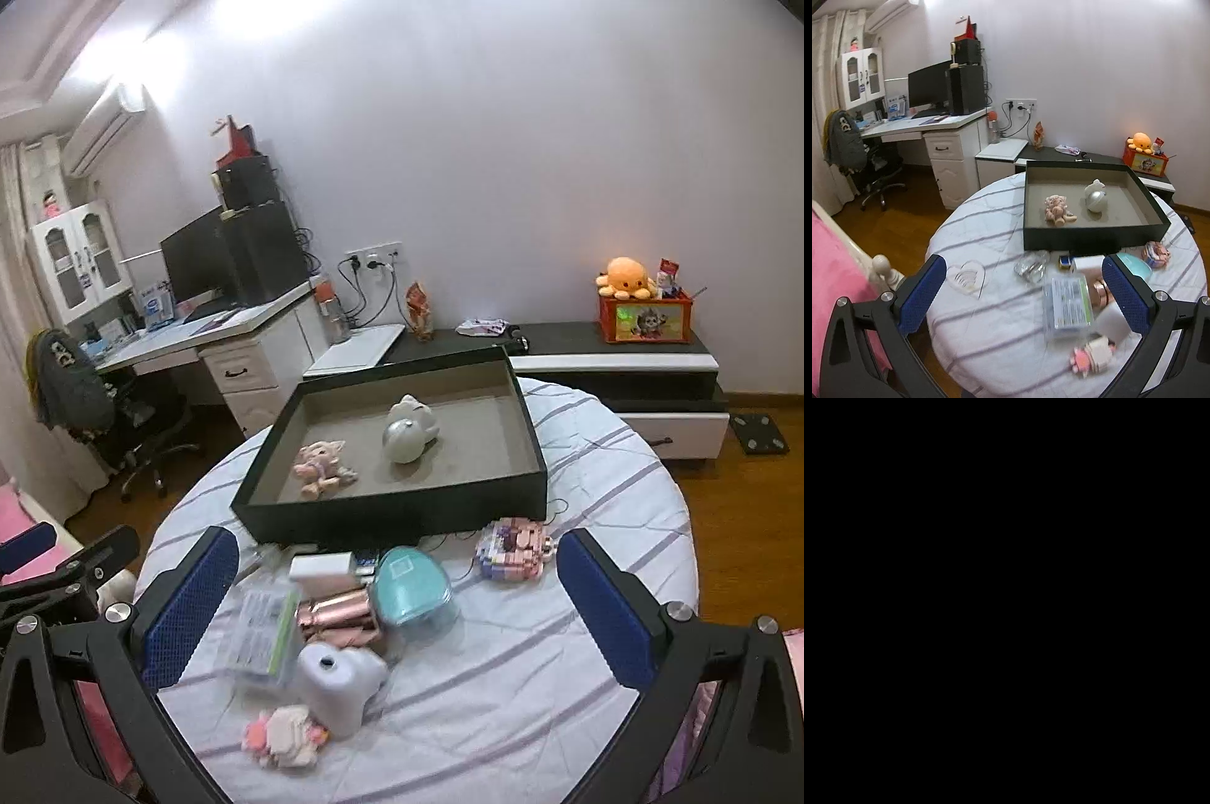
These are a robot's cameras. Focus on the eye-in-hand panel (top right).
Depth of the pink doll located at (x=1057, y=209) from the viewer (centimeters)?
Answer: 32.5cm.
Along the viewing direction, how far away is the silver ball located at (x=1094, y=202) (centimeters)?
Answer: 35.0cm.
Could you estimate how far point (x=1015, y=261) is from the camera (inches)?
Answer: 11.5in.
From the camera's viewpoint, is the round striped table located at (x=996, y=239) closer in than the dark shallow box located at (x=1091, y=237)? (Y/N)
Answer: N.
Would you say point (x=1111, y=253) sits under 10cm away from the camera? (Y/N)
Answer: N.
